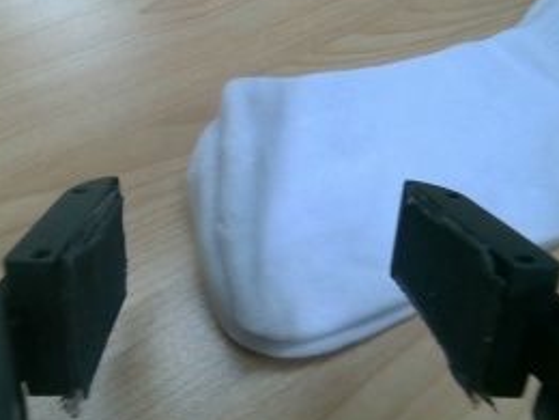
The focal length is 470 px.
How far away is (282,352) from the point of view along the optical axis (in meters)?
0.12

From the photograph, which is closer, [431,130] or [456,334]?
[456,334]

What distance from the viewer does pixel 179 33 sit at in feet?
0.61

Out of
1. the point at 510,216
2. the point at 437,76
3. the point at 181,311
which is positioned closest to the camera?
the point at 181,311

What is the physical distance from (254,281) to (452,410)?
2.50 inches

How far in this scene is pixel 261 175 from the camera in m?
0.14

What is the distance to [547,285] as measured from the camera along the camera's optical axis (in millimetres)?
75

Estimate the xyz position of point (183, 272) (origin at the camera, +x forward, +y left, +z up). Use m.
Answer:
(0.135, 0.028, -0.018)

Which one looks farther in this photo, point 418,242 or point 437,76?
point 437,76

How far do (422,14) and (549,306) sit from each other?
0.17 metres

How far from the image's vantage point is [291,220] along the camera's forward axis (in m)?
0.14

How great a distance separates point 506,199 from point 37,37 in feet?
0.59

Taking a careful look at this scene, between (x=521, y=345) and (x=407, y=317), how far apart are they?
63mm

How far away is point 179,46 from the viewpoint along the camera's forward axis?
0.595ft

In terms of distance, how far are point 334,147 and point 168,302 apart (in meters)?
0.07

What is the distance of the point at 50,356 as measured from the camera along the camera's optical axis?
2.75 inches

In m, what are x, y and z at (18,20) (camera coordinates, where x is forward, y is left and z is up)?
(0.176, 0.103, 0.075)

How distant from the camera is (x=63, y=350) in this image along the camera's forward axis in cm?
7.0

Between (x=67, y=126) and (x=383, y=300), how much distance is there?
117 millimetres

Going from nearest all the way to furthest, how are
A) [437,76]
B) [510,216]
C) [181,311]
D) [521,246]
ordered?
[521,246] < [181,311] < [510,216] < [437,76]

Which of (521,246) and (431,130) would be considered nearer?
(521,246)

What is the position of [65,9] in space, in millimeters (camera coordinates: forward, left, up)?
(182, 87, 81)

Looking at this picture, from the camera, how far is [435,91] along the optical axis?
17.8 cm
